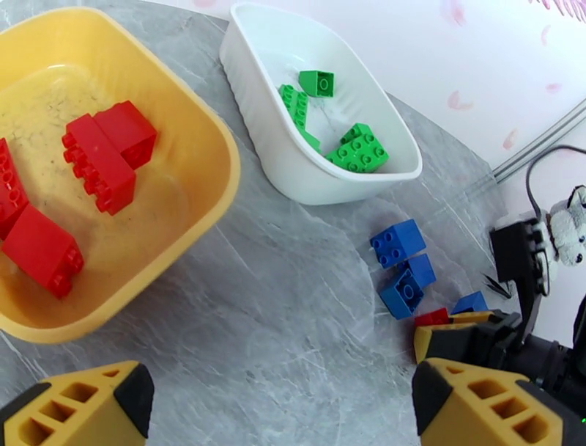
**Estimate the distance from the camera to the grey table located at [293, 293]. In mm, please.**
Around 221 millimeters

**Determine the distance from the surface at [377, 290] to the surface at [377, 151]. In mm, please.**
Around 125 millimeters

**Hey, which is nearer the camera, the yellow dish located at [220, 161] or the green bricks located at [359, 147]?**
The yellow dish

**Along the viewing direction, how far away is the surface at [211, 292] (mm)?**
Around 193 millimeters

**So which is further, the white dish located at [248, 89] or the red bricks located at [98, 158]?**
The white dish

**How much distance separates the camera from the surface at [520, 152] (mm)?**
Around 580 millimeters

